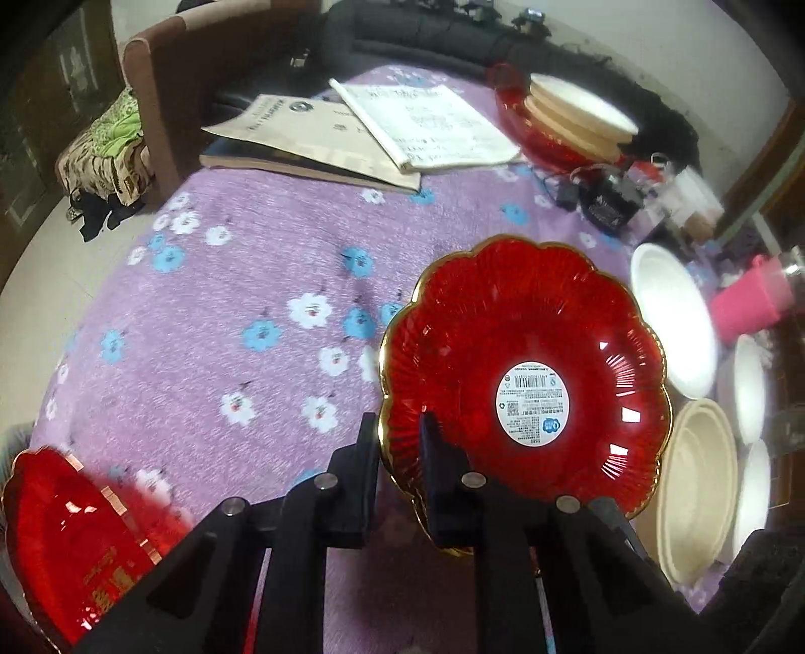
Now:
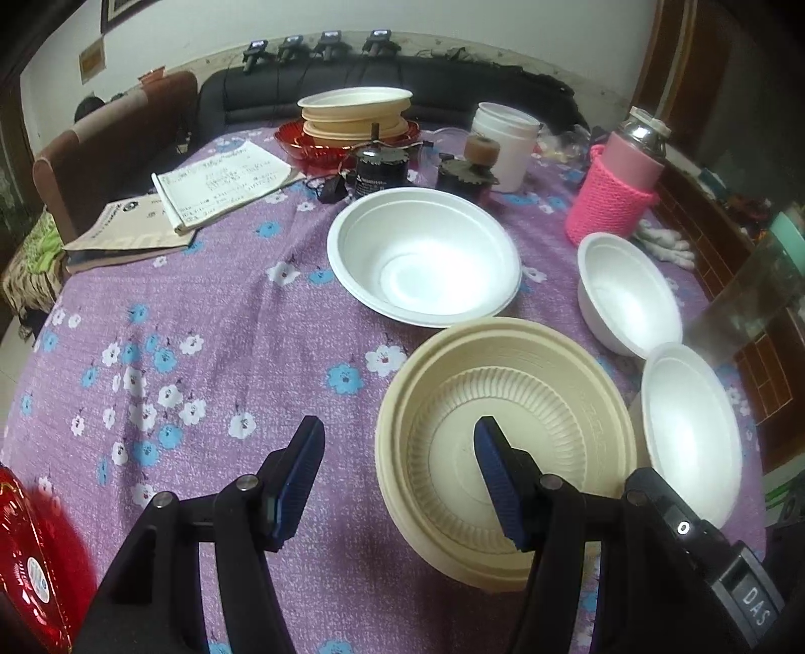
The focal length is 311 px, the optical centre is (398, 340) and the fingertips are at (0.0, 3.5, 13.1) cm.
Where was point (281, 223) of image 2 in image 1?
[527, 212]
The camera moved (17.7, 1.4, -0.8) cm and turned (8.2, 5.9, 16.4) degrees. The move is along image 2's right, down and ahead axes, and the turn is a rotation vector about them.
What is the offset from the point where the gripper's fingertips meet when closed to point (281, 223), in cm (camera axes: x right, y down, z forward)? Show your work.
Match in image 1: (527, 212)
Lens distortion: too large to triangulate
Estimated depth ≈ 28.3 cm
Right of the camera ≈ -11.8 cm
Down from the camera ≈ -11.8 cm
From the fingertips = (right, down, depth) − fingertips = (-11.8, -11.8, 28.3) − (0.0, 3.5, 13.1) = (-11.8, -15.3, 15.2) cm
If I closed now, would that point be between the fingertips? no
